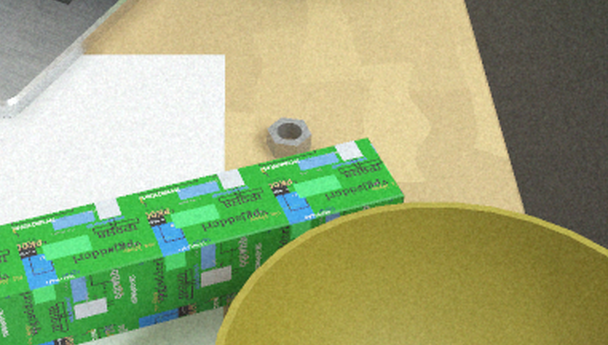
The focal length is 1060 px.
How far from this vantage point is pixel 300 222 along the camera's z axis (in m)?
0.436

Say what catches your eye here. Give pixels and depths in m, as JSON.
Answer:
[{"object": "box", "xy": [139, 254], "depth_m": 0.417}, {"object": "nut", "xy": [289, 131], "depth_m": 0.534}]

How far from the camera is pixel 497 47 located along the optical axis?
4.962 feet

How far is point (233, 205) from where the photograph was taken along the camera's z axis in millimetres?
439

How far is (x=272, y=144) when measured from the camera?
524 mm

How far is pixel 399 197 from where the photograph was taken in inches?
17.68

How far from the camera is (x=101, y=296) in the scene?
0.420m
